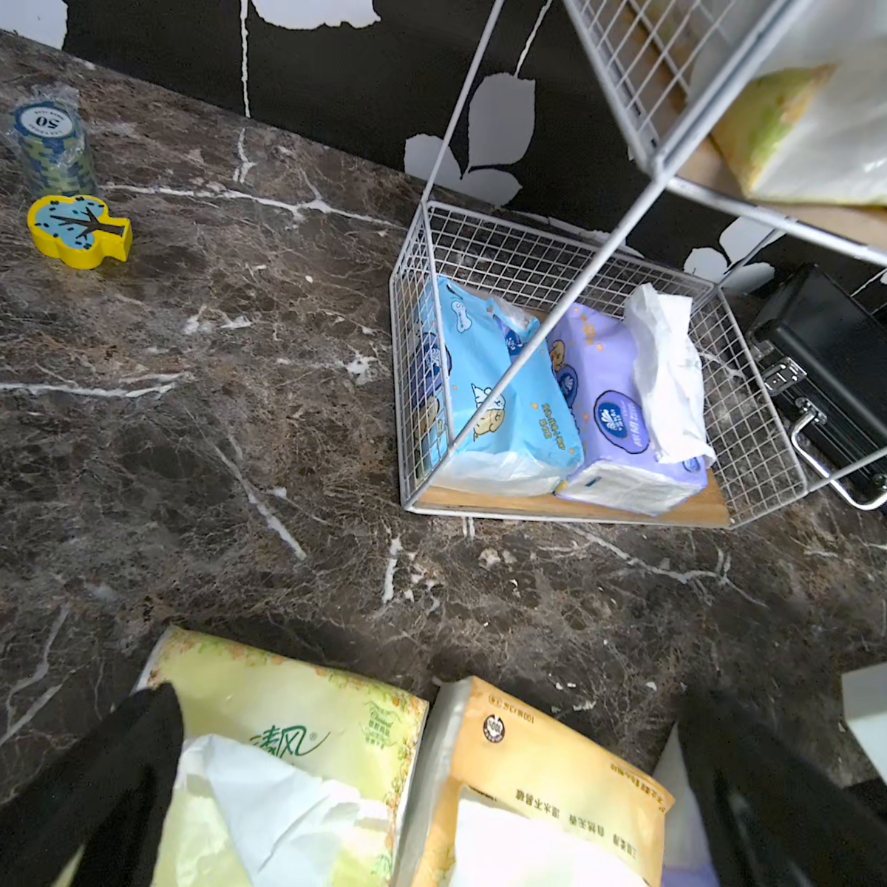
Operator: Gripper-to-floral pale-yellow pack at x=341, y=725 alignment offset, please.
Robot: 4.1 cm left / 11.0 cm down.
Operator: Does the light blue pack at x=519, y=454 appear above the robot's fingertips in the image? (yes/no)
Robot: Yes.
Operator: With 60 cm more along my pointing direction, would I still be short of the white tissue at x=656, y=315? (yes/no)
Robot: No.
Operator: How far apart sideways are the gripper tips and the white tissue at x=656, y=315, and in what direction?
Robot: 15.6 cm right.
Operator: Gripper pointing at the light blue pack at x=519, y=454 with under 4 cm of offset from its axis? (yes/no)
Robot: No.
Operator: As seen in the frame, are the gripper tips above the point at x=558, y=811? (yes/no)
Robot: Yes.
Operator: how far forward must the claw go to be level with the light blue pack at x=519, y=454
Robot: ~20.0 cm.
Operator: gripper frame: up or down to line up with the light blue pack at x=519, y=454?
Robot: Down.
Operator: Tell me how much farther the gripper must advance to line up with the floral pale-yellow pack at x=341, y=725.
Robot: ~7.2 cm.
